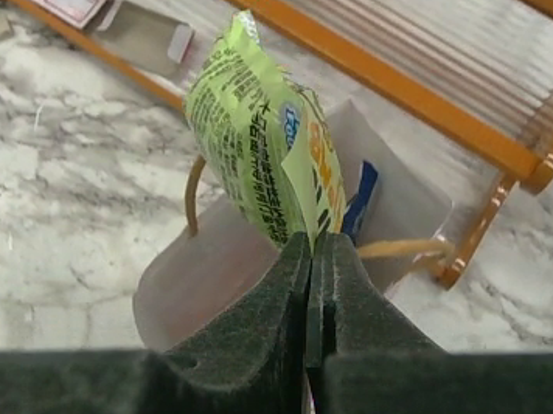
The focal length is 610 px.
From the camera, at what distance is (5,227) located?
509mm

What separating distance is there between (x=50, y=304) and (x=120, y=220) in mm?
80

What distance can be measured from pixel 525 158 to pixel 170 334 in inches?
9.06

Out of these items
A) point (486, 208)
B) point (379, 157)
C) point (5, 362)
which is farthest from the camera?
point (486, 208)

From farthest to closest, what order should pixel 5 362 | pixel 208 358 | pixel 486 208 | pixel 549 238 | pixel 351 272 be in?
pixel 549 238 > pixel 486 208 > pixel 351 272 > pixel 208 358 > pixel 5 362

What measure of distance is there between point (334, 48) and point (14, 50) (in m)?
0.32

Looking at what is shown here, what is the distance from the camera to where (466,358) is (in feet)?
0.11

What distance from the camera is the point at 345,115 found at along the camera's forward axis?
32.6 centimetres

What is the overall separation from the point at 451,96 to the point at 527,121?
7.3cm

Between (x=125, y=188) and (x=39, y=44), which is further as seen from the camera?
(x=39, y=44)

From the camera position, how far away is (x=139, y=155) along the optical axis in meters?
0.53

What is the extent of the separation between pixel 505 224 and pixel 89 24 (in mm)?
404

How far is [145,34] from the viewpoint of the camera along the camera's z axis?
55.6 centimetres

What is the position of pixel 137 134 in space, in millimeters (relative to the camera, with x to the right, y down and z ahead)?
(-118, -63, 535)

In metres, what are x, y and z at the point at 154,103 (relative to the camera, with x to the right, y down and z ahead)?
(-0.106, -0.091, 0.545)

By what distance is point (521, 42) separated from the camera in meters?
0.58

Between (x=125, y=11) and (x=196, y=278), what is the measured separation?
345mm

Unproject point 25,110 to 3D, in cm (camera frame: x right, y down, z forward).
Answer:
(-21.2, -8.3, 54.1)

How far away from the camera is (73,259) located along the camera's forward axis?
1.643ft

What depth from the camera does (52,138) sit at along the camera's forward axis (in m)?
0.53

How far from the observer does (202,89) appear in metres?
0.16

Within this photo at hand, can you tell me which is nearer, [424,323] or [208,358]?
[208,358]

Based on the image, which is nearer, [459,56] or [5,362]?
[5,362]
